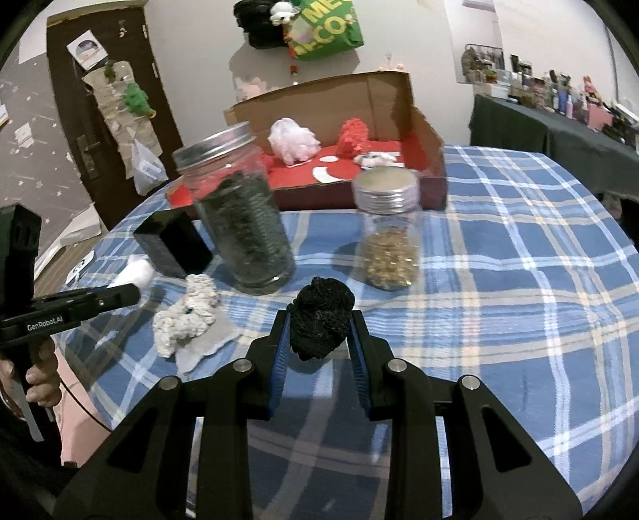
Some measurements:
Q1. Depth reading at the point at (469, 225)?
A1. The point at (469, 225) sits 8.0 inches from the camera.

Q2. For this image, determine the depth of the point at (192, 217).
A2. From the look of it, the point at (192, 217) is 12.1 inches from the camera.

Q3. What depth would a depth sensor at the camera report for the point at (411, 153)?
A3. From the viewpoint of this photo, the point at (411, 153) is 13.2 inches away.

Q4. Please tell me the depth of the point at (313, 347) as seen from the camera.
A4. The point at (313, 347) appears at a camera distance of 4.3 inches.

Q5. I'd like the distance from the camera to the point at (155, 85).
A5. In this image, the depth of the point at (155, 85) is roughly 43.0 inches.

